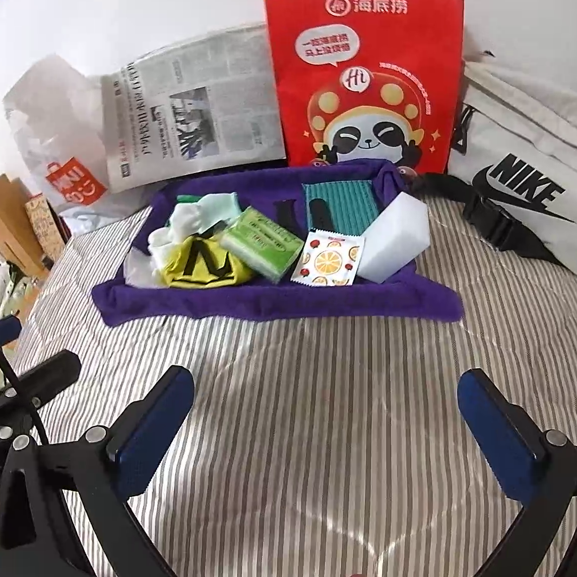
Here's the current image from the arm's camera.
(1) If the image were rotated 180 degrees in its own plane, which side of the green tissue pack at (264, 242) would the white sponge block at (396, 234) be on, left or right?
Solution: left
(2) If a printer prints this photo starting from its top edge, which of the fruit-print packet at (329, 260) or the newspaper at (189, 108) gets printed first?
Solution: the newspaper
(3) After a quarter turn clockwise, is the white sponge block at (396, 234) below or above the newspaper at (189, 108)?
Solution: below
